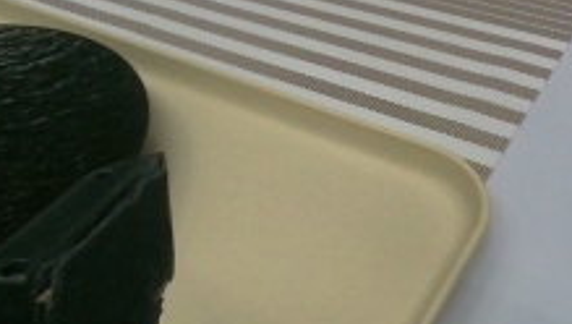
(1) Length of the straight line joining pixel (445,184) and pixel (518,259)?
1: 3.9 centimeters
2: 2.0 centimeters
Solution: 1
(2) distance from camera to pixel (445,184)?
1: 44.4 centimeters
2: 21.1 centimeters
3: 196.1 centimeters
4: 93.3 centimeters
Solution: 2
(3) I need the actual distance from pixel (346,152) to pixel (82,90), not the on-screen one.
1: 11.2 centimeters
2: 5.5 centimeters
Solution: 1
